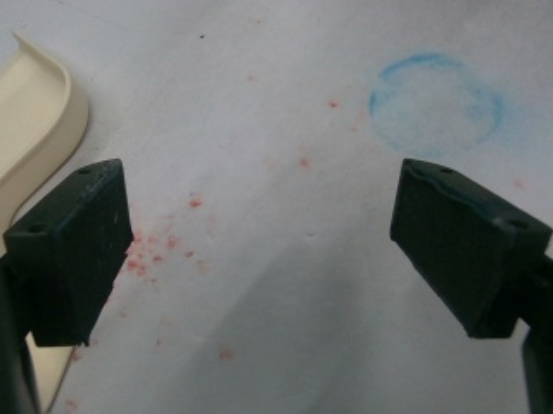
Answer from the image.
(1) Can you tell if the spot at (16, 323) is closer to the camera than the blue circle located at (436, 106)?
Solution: yep
